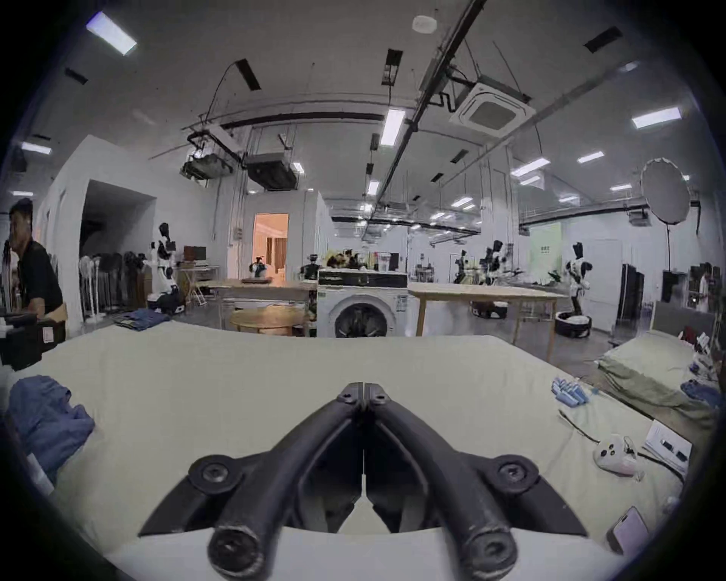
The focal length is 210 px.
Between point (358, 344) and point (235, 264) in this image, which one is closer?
point (358, 344)

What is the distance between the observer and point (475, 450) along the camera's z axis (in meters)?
0.286

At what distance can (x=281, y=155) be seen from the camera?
14.212 feet

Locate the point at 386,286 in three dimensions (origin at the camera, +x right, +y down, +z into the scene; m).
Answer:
(0.148, -0.028, 1.359)

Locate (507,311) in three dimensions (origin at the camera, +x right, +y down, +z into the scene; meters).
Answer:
(3.009, 0.435, 3.815)

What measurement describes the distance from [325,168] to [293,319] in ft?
27.119

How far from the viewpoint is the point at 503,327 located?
329.1 centimetres

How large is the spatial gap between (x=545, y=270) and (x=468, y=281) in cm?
285.9

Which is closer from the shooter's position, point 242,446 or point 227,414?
point 242,446

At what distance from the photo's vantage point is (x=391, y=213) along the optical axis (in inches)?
336.80

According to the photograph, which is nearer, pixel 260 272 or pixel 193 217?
pixel 260 272

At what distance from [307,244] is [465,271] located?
485.9 centimetres

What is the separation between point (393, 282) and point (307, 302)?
26.21 inches

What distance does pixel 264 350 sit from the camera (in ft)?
2.376

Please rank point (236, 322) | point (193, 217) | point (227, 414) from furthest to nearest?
point (193, 217) → point (236, 322) → point (227, 414)

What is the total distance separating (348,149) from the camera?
6.758 metres

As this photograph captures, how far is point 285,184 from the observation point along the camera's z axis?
5.474 m

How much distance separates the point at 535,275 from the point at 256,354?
5442 mm

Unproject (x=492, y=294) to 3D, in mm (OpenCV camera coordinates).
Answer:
(962, 26, 1418)

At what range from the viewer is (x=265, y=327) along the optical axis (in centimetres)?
143.5

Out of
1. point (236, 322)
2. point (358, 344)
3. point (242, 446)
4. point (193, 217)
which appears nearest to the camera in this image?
point (242, 446)

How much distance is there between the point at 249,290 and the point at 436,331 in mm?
2818

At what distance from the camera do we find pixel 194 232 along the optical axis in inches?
175.67
